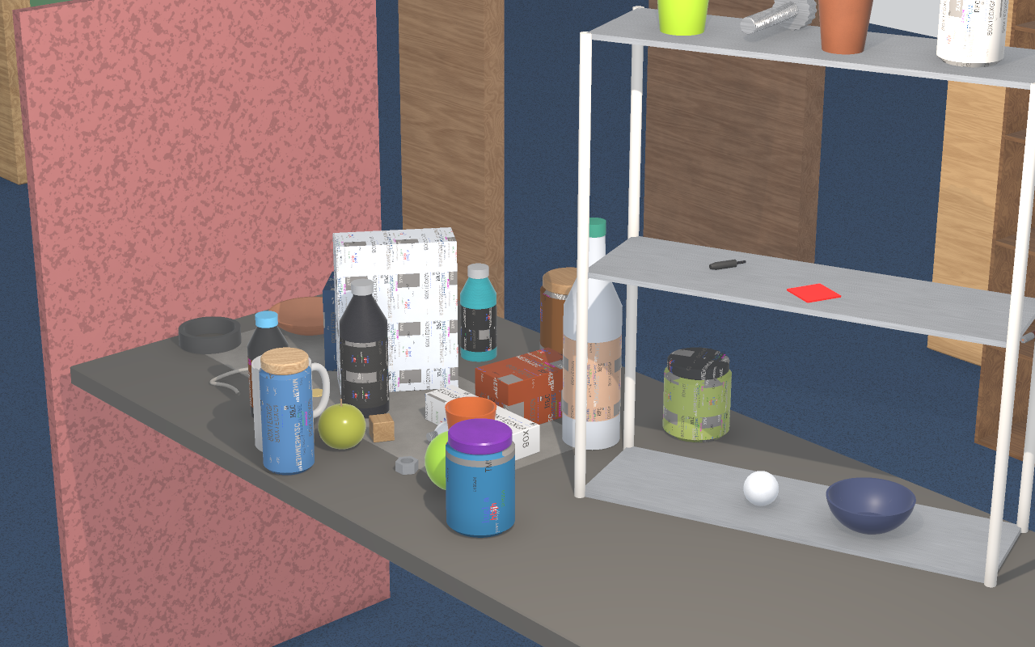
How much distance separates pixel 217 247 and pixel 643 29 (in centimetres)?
99.0

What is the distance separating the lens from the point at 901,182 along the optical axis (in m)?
5.84

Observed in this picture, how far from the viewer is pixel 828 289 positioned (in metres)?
2.38

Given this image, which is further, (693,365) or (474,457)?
(693,365)

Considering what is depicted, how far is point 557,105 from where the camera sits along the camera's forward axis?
260.68 inches

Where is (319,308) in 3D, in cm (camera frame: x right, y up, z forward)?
(-30.1, 2.3, 311.7)

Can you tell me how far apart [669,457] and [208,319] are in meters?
0.80

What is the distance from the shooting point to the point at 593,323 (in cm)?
260.7

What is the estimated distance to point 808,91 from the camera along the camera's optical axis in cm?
479.6

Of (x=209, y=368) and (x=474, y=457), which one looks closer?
(x=474, y=457)

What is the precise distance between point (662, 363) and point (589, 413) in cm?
193.0

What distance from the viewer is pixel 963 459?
4096 mm

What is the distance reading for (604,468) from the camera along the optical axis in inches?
102.53

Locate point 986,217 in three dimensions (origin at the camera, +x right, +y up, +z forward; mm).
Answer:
(1015, 230, 4440)

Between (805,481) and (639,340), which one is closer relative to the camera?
(805,481)

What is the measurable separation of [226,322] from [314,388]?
0.25 m

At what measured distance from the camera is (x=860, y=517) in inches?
94.37
